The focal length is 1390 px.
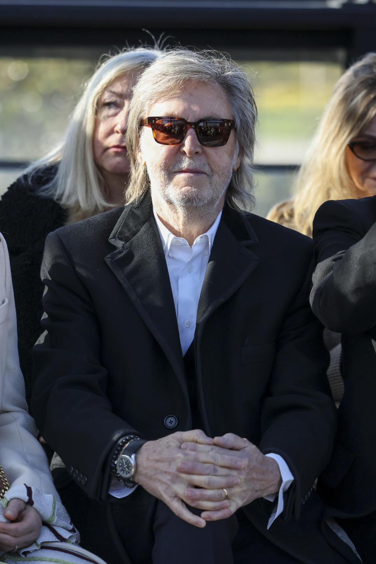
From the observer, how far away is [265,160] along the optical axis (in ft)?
29.6

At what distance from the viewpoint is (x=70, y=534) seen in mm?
4184

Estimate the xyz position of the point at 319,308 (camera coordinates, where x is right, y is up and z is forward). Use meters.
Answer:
(0.41, -0.08, 4.37)

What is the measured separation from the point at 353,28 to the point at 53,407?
477 centimetres

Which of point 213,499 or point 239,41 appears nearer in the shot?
point 213,499

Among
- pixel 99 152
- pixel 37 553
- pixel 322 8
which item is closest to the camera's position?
pixel 37 553

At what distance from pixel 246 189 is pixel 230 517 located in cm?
200

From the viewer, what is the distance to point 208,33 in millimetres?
8578

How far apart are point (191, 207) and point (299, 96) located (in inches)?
163

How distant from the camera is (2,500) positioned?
13.3ft

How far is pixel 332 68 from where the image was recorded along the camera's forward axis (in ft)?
29.0

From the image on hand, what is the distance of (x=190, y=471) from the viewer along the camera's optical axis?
4.04m

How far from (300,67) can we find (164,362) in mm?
4463

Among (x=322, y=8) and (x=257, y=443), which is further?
(x=322, y=8)

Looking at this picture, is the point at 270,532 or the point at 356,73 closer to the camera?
the point at 270,532

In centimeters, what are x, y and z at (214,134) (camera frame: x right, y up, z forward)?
(10, 54, 507)

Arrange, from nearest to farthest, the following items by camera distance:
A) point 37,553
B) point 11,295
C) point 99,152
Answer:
point 37,553, point 11,295, point 99,152

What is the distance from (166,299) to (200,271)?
0.38 m

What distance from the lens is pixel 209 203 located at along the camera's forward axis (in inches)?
202

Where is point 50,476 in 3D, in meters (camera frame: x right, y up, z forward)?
(-0.44, -0.62, 4.46)

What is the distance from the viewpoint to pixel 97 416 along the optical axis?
4.27m

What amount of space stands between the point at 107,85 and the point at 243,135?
1410 mm

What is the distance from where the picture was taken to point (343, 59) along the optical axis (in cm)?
879
